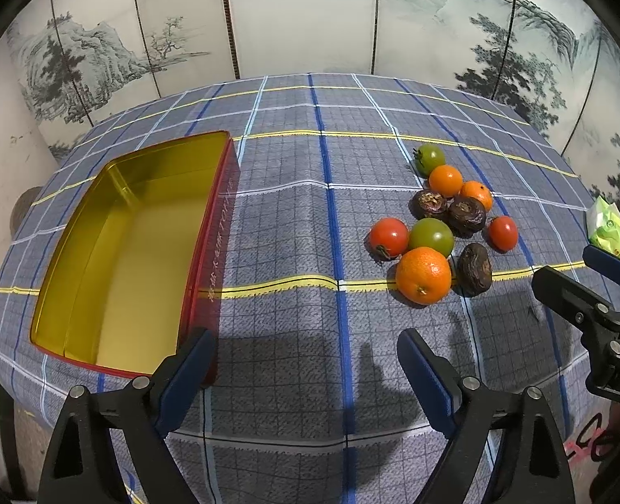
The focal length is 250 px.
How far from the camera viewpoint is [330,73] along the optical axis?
499 millimetres

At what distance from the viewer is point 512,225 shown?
185 mm

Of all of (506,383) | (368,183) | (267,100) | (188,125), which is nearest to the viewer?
(506,383)

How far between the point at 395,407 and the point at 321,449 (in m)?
0.05

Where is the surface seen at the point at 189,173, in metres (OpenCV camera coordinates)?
(-0.144, -0.096, 0.268)

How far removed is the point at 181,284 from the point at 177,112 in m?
0.41

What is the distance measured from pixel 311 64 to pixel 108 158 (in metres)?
0.75

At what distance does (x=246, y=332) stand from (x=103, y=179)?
0.26 meters

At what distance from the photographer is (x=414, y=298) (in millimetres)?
161

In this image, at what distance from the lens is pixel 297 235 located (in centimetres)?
20.3

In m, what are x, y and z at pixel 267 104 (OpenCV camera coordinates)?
(-0.072, -0.257, 0.382)

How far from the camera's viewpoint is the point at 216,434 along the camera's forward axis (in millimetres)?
121

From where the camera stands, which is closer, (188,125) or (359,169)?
(359,169)

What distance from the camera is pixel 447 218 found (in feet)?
0.69

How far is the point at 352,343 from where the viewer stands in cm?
15.9

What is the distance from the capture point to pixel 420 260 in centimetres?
15.5

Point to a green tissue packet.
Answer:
(608, 229)

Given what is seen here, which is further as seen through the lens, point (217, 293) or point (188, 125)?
point (188, 125)
